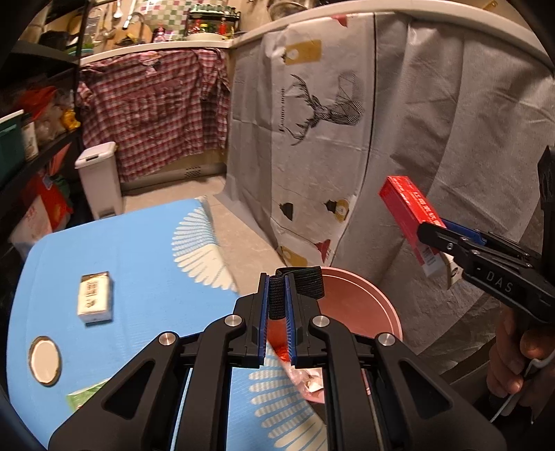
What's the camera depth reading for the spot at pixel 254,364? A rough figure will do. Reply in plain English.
Approximately 6 cm.
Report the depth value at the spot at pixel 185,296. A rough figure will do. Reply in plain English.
I'd say 26 cm.
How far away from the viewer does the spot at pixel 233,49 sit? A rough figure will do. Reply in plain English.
I'd estimate 81 cm.
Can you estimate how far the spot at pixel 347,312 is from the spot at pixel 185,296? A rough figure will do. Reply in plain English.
Roughly 32 cm.
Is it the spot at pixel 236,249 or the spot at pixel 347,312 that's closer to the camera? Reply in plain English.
I'd say the spot at pixel 347,312.
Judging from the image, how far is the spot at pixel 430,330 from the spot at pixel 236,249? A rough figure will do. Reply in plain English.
About 69 cm apart.
